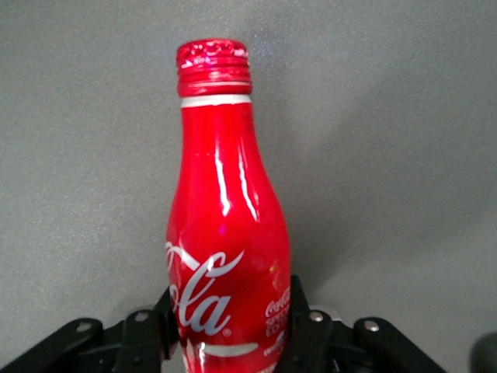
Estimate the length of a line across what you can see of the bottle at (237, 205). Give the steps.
Actual span ~ 3.8 cm
Endpoints: (172, 205), (279, 205)
Span in pixels = 279 - 172 = 107 px
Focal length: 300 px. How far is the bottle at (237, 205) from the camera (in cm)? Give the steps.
Depth = focal length * actual span / span in pixels = 300 * 3.8 / 107 = 10.7 cm
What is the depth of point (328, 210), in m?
0.153
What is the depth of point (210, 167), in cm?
9.9
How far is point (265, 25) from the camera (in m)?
0.134
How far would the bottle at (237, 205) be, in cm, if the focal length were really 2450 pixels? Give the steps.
Depth = focal length * actual span / span in pixels = 2450 * 3.8 / 107 = 87.0 cm
